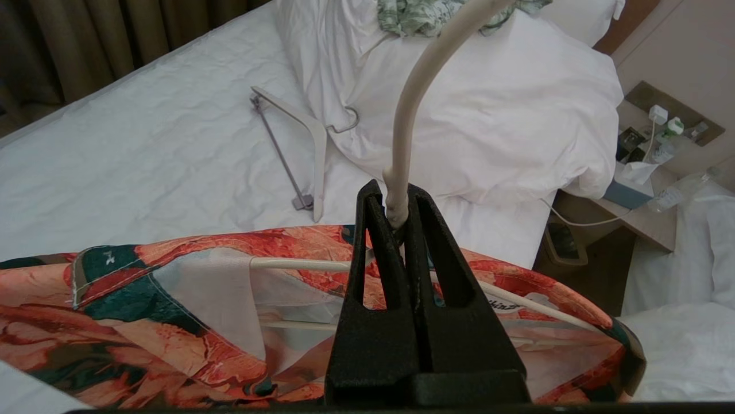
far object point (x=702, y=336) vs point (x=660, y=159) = Point (x=660, y=159)
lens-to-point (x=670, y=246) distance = 1.33 meters
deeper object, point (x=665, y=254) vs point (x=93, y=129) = Point (x=665, y=254)
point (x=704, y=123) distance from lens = 1.41 meters
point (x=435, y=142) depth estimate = 0.92 meters
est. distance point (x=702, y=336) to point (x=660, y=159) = 0.80 meters
